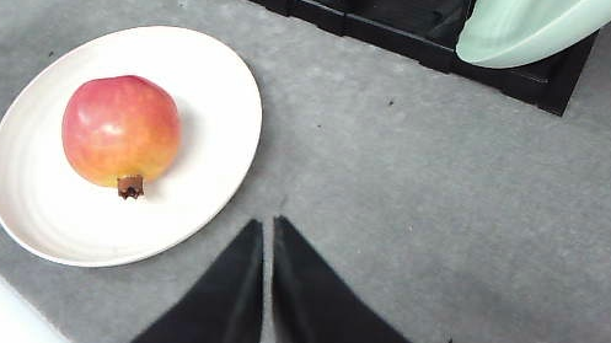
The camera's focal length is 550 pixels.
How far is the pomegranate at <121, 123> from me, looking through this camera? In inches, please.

That's 13.5 inches.

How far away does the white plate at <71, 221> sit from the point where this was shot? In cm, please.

Estimated at 38.4 centimetres.

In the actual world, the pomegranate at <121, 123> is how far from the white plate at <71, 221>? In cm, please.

That's roughly 9.2 centimetres.

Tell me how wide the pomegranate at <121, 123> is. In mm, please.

Roughly 77 millimetres.

